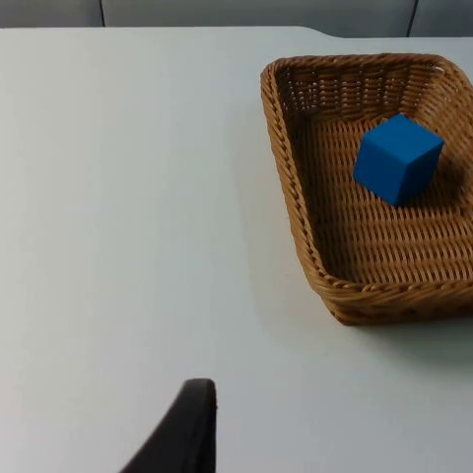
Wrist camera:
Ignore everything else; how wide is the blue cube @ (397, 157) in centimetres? 7.5cm
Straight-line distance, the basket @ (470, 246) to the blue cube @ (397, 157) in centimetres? 10.0cm
